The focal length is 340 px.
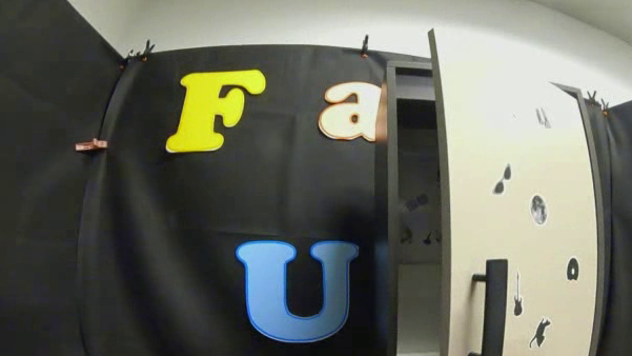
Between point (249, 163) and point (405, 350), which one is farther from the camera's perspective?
point (249, 163)

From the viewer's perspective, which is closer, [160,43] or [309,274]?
[309,274]

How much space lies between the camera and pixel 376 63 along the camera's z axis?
1065 millimetres

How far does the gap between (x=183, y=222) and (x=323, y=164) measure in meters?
0.43

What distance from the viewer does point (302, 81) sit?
3.335 ft

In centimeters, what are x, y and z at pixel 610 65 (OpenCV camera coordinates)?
(142.2, -77.9, 114.4)

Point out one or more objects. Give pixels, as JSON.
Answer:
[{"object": "cabinet door", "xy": [516, 280]}]

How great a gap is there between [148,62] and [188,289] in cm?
85.0

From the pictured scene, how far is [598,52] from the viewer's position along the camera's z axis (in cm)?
116.8

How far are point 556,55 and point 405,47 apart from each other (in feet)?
2.46

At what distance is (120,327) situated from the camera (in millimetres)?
735

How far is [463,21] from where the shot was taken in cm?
116.5

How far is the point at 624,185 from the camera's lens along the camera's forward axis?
879mm

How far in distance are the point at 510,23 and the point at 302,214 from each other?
1.31m

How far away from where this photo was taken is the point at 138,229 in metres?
0.83

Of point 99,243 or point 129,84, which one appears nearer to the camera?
point 99,243

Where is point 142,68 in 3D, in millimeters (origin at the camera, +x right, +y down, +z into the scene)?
(-598, -450, 995)

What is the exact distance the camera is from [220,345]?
0.79 metres
